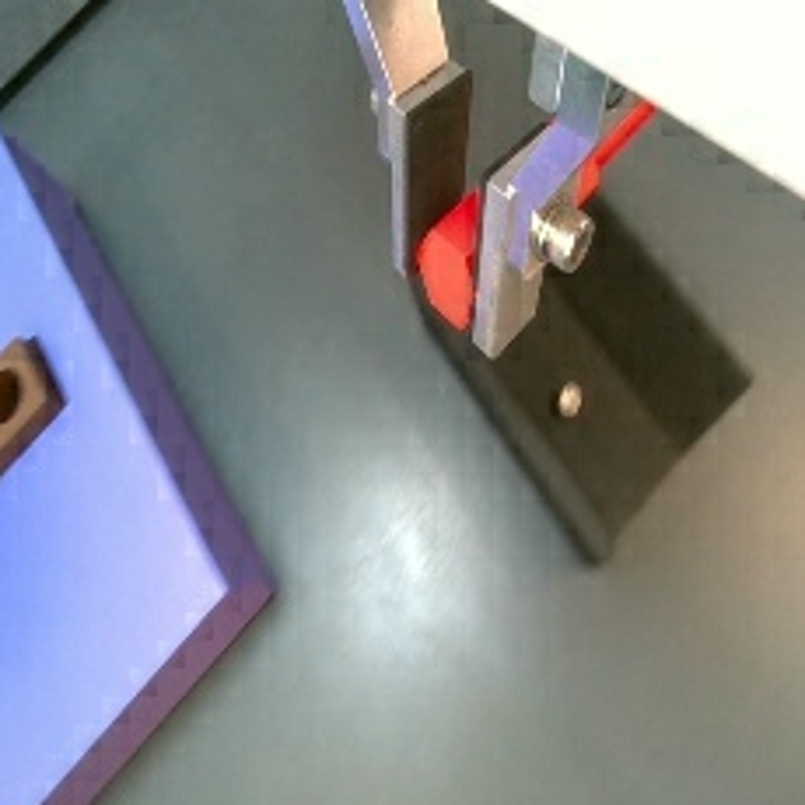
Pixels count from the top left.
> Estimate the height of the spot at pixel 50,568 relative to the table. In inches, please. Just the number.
2.1
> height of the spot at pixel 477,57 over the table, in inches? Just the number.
0.0
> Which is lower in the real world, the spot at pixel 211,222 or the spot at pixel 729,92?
spot at pixel 211,222
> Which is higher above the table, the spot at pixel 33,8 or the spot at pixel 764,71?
spot at pixel 764,71
